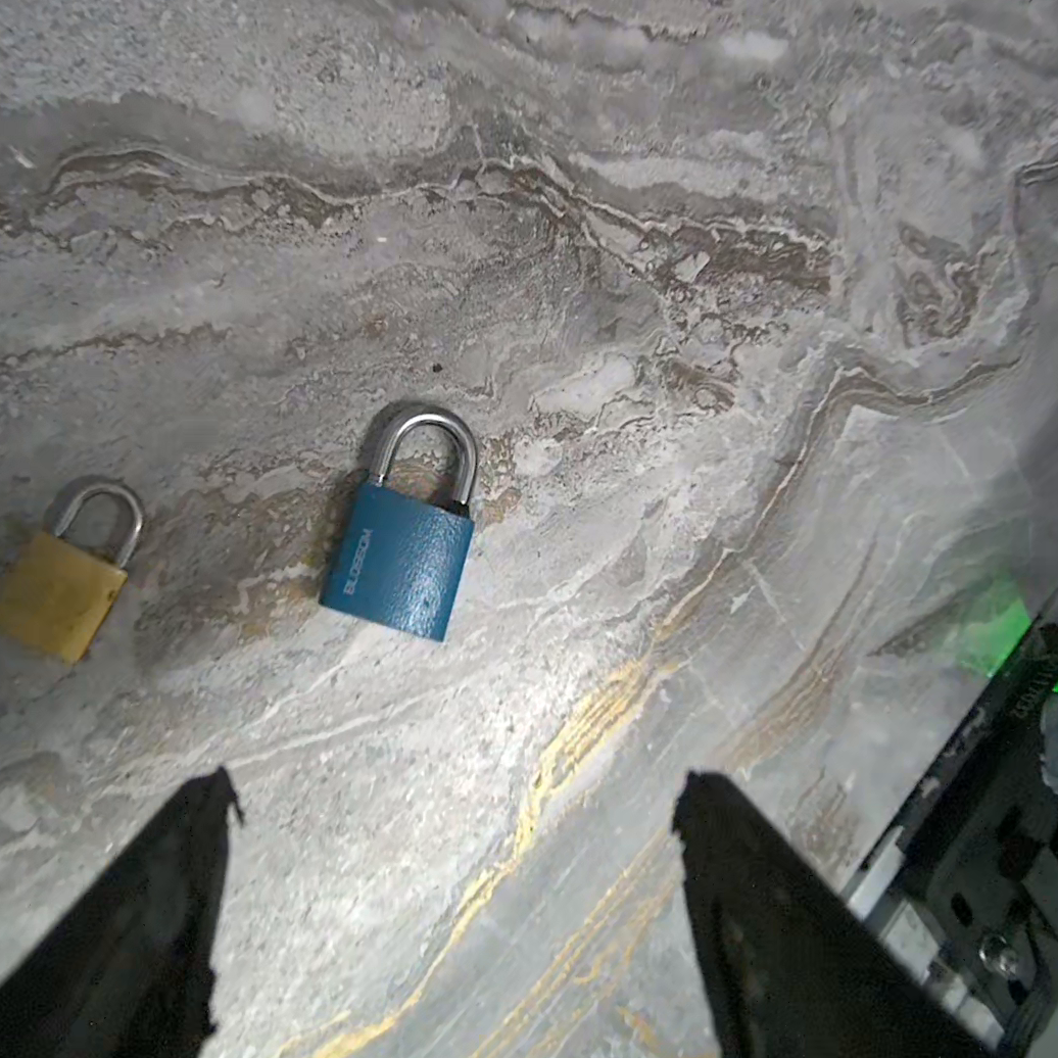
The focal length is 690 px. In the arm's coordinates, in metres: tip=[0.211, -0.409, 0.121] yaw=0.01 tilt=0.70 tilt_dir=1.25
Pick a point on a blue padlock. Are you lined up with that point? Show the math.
Blue padlock: pixel (400, 558)
Where the gripper would land, going straight down: (352, 697)
Gap right in the image ≈ 0.010 m
Gap up in the image ≈ 0.037 m
Image right, in the arm's axes = (cos(yaw), sin(yaw)) = (cos(0.01), sin(0.01)) = (1.000, 0.010)
Image up, in the arm's axes = (-sin(yaw), cos(yaw)) = (-0.010, 1.000)
Move = gap right × image right + gap up × image up = 0.010 × (1.000, 0.010) + 0.037 × (-0.010, 1.000) = (0.010, 0.037) m
New position = tip + move = (0.211, -0.409) + (0.010, 0.037) = (0.221, -0.372) m
Distance to move = √(0.010² + 0.037²) = 0.038 m
Lined up (within 0.02 m)? 0.038 ≥ 0.02, so no
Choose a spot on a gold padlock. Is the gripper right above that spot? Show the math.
Gold padlock: pixel (60, 591)
Where the gripper would land, going straight down: (352, 697)
Gap right in the image ≈ -0.075 m
Gap up in the image ≈ 0.029 m
Image right, in the arm's axes = (cos(yaw), sin(yaw)) = (cos(0.01), sin(0.01)) = (1.000, 0.010)
Image up, in the arm's axes = (-sin(yaw), cos(yaw)) = (-0.010, 1.000)
Move = gap right × image right + gap up × image up = -0.075 × (1.000, 0.010) + 0.029 × (-0.010, 1.000) = (-0.075, 0.028) m
New position = tip + move = (0.211, -0.409) + (-0.075, 0.028) = (0.136, -0.381) m
Distance to move = √((-0.075)² + 0.028²) = 0.080 m
Lined up (within 0.02 m)? 0.080 ≥ 0.02, so no
